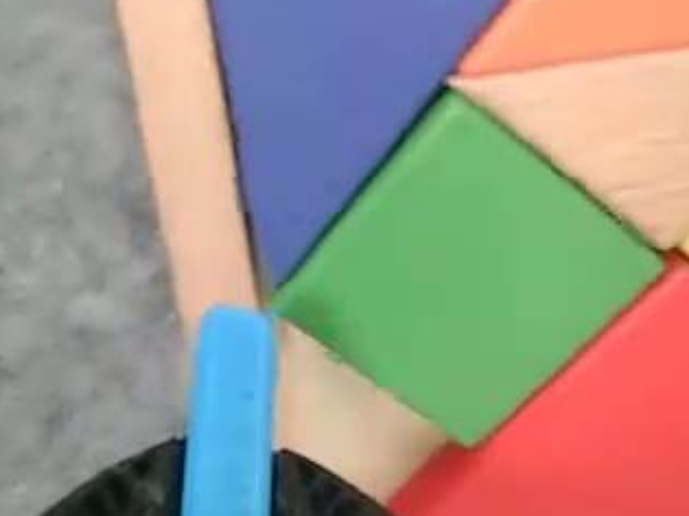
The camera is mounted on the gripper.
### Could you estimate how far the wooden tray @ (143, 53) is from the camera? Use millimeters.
The camera is 115mm from the wooden tray @ (143, 53).

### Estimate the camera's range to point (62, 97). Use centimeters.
Somewhere near 12.4cm.

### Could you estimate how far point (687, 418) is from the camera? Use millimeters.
It's about 141mm away.

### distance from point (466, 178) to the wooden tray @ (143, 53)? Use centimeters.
It's about 4.2cm.

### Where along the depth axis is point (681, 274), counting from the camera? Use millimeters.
That's 131mm.

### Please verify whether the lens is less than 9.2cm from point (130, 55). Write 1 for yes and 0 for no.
0

